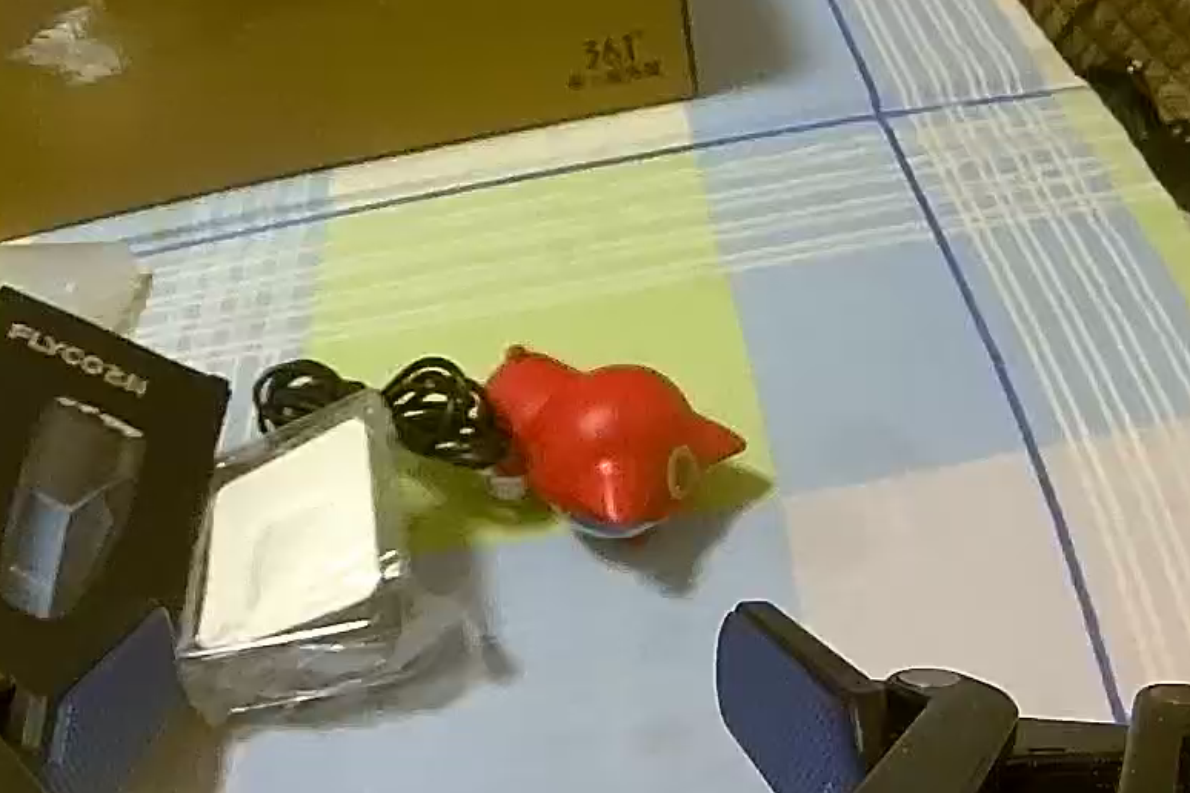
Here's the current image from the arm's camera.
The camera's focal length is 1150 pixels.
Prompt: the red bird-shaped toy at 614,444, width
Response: 4.3 cm

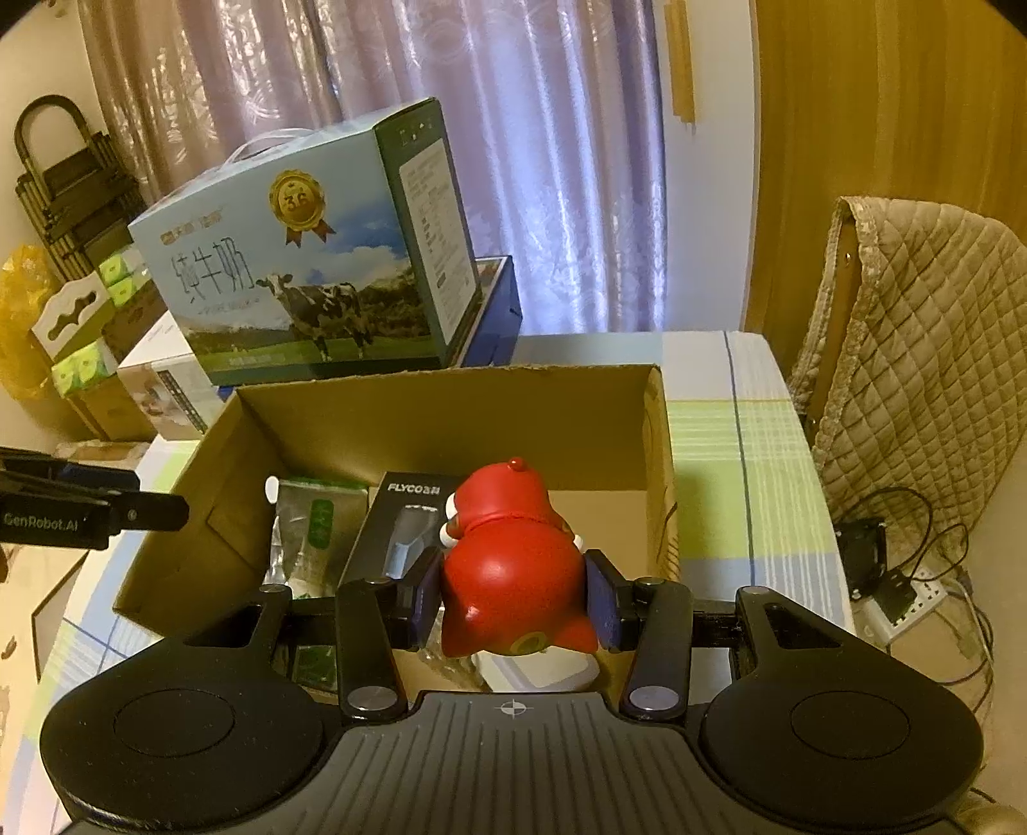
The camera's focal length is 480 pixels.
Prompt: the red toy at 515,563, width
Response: 3.7 cm

